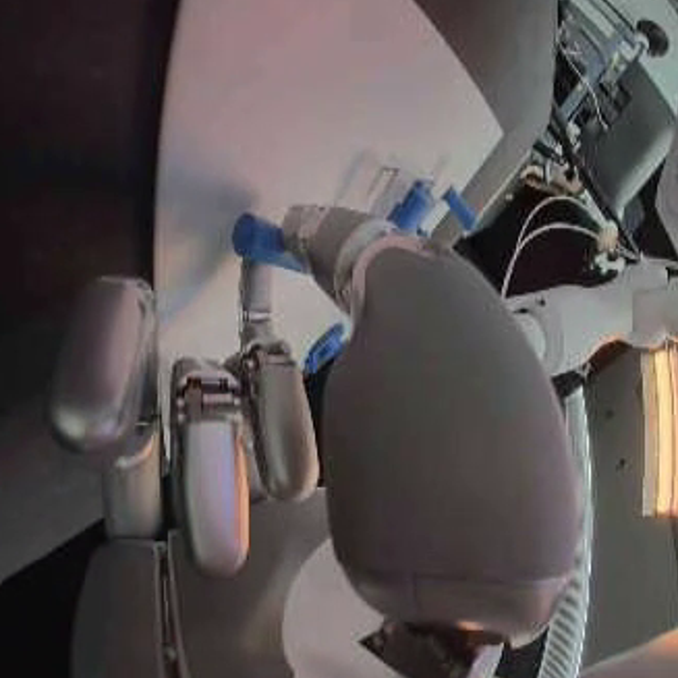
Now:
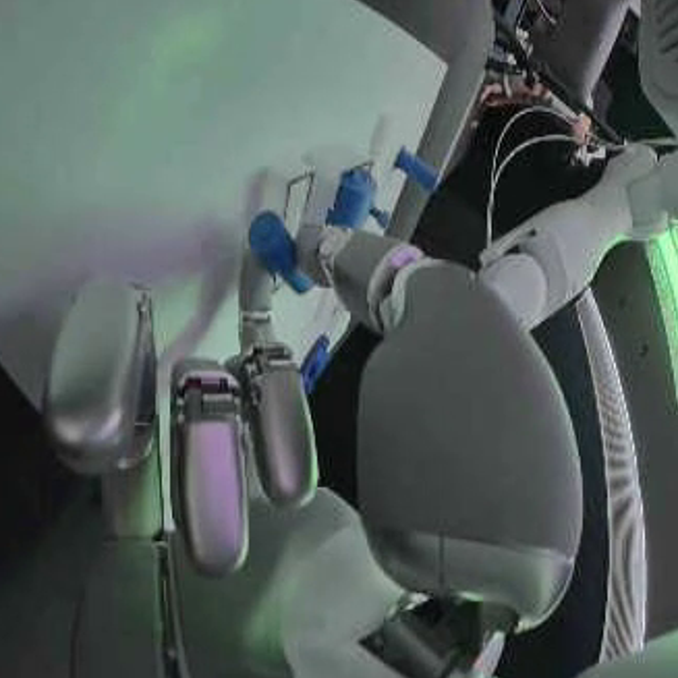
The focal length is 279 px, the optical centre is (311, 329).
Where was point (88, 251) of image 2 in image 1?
[252, 137]
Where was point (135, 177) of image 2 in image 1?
[301, 107]
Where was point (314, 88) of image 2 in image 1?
[412, 109]
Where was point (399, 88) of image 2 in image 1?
[463, 134]
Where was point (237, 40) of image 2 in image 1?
[385, 54]
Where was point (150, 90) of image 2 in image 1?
[332, 56]
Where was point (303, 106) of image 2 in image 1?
[402, 119]
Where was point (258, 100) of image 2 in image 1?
[380, 100]
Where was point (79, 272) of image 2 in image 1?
[240, 148]
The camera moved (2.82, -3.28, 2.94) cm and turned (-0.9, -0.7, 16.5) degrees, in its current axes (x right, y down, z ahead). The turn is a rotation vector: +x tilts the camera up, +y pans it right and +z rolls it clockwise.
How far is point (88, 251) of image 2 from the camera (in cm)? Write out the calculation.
Same point in image 1: (252, 137)
Lens distortion: too large to triangulate
Estimated depth: about 6.5 cm
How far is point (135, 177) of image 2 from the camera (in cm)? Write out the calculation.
Same point in image 1: (301, 107)
Lens distortion: too large to triangulate
Estimated depth: about 6.7 cm
